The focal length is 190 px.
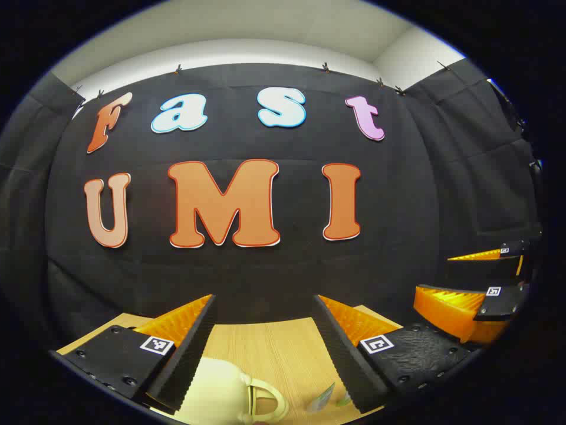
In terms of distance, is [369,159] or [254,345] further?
[369,159]

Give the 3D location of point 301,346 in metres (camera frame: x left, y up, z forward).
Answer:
(-0.080, -0.522, 0.497)

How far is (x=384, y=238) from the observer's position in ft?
2.316

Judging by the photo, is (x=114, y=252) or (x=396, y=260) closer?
(x=114, y=252)

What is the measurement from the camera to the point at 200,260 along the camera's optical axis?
588 mm

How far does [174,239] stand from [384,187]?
84.5 centimetres

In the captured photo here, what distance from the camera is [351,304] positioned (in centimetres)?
70.6

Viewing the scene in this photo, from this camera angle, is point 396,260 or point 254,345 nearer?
point 254,345

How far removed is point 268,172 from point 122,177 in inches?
22.26

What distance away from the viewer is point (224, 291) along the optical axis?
2.003 ft

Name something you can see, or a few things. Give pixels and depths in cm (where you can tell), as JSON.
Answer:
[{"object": "cream suitcase", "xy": [217, 392]}, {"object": "wooden table", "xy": [270, 348], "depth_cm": 49.2}]

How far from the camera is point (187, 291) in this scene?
581 mm

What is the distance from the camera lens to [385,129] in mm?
731

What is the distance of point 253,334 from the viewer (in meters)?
0.583

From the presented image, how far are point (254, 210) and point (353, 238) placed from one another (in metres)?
0.397

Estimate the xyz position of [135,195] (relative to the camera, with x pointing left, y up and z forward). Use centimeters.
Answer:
(53.7, 7.7, 53.5)

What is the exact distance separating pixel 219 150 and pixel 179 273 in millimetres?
520

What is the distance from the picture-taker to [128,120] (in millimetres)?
529
